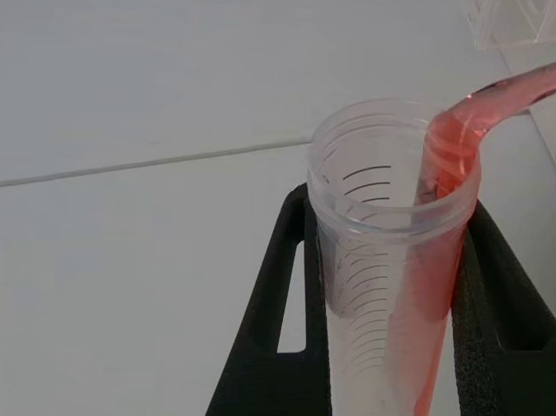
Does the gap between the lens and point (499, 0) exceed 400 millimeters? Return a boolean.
False
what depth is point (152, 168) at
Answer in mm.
392
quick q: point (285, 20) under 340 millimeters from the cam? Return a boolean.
False
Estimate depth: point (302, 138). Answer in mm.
402
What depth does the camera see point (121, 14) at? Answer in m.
0.476
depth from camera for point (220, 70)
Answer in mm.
436
